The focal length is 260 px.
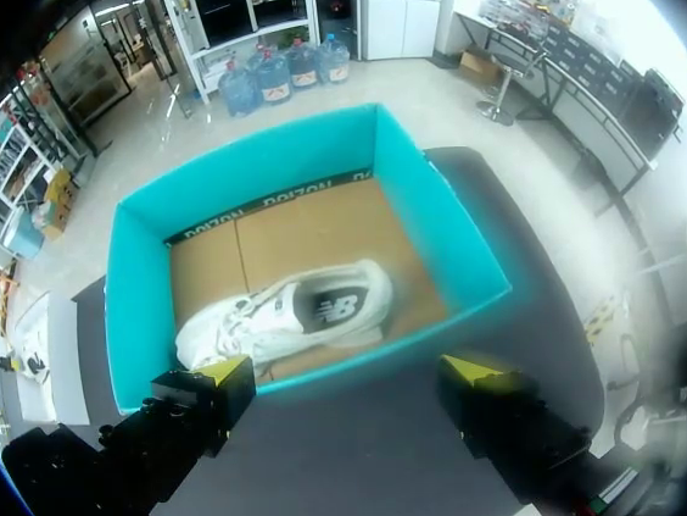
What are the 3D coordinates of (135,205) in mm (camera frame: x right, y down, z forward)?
(-304, -80, 281)

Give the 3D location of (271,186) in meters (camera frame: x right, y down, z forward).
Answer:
(-0.112, -0.111, 0.377)

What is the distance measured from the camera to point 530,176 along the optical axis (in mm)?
1451

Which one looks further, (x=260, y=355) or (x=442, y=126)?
(x=442, y=126)

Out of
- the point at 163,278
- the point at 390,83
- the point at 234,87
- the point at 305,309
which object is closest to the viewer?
the point at 305,309

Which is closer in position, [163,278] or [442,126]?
[163,278]

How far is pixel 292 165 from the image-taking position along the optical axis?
355mm

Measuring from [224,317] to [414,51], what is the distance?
314.1cm

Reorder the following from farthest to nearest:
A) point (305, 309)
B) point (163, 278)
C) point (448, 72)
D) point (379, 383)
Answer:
point (448, 72), point (163, 278), point (379, 383), point (305, 309)

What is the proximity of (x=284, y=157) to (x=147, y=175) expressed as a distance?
2.11m

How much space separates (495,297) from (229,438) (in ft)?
1.24

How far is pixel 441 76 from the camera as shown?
2.01 metres

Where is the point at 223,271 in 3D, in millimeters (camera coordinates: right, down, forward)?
(-188, 20, 373)

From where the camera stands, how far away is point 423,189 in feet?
0.95

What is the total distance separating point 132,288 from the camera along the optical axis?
0.26m

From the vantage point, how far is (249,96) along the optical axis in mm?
1666

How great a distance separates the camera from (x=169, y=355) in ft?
0.96

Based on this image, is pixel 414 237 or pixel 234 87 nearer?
pixel 414 237

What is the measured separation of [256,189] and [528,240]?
18.74 inches

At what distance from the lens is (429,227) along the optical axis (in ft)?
1.01

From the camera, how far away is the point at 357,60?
213.2cm

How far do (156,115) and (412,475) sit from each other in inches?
138.47

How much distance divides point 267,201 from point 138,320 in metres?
0.27
